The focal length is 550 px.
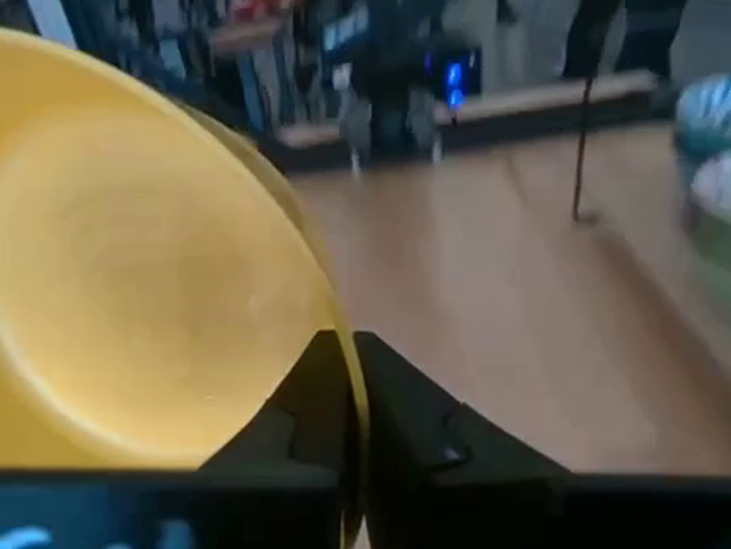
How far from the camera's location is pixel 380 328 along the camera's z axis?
47.5cm

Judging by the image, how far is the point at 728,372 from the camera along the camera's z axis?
15.31 inches

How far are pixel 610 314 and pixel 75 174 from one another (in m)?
0.417

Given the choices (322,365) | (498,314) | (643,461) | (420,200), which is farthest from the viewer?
(420,200)

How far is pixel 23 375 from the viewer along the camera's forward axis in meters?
0.143

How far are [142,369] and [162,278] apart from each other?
0.027 m

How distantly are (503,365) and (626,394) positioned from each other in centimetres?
7.9

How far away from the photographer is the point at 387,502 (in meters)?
0.083

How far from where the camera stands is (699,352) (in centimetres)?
40.8

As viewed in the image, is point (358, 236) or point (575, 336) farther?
point (358, 236)

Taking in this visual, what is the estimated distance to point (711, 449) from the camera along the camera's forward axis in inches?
13.52

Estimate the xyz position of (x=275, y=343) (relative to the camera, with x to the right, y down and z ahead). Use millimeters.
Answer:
(-22, 17, 135)

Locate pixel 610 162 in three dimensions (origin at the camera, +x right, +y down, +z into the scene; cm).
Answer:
(27.2, -12.5, 66.4)

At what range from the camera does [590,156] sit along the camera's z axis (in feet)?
2.253

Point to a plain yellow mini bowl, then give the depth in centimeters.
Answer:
(45, 258), 13.6 centimeters

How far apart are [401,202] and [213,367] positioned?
0.535 m

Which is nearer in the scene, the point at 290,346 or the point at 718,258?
the point at 290,346

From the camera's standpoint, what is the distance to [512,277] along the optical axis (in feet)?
1.680
